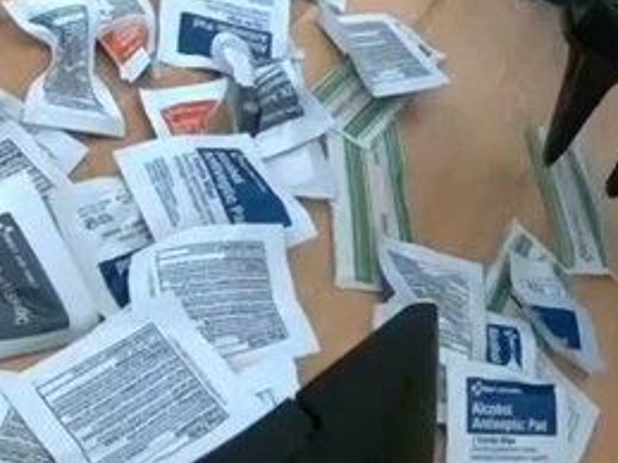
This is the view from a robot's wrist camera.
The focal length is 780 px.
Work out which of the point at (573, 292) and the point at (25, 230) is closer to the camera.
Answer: point at (25, 230)
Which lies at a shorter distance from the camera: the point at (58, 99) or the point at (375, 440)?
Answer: point at (375, 440)
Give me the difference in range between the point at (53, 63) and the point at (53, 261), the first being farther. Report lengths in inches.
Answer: 1.8
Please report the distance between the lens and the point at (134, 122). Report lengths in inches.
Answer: 11.3
